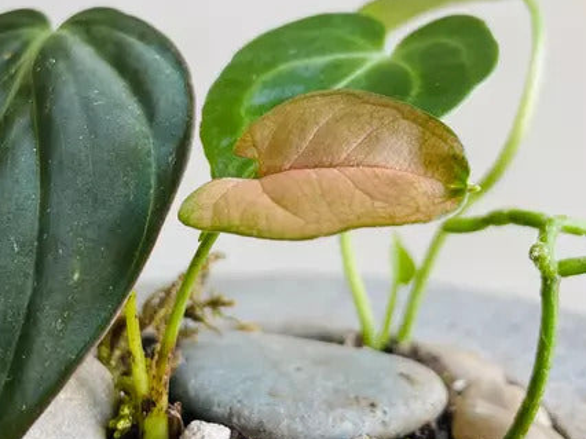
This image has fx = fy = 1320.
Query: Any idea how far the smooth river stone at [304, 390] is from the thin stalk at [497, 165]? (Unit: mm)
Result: Around 64 millimeters
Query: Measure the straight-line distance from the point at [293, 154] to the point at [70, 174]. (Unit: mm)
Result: Around 36 millimeters
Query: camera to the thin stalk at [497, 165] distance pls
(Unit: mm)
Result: Around 277 millimeters
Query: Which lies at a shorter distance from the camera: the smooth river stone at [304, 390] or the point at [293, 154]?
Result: The point at [293, 154]
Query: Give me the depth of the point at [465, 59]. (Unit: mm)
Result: Around 237 millimeters
